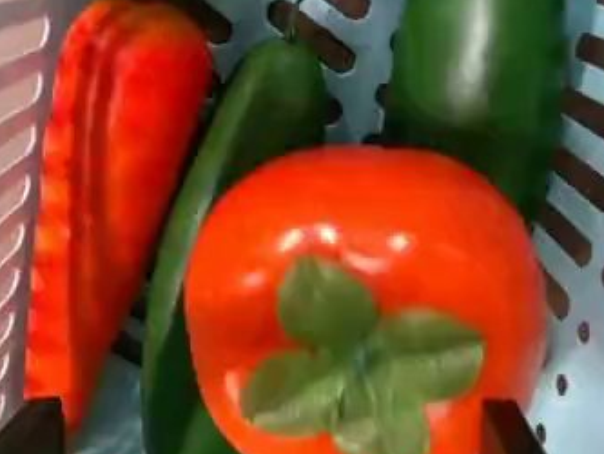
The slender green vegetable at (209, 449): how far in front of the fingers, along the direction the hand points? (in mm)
Depth-wise, along the approach, the slender green vegetable at (209, 449) lies in front of the fingers by 44 mm.

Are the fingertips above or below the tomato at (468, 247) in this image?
The fingertips appear below the tomato at (468, 247) in the image.

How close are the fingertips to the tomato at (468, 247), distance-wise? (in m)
The gap from the gripper tips to the tomato at (468, 247) is around 0.055 m.

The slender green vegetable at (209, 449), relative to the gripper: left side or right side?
Horizontally, the slender green vegetable at (209, 449) is offset from the gripper to the left.

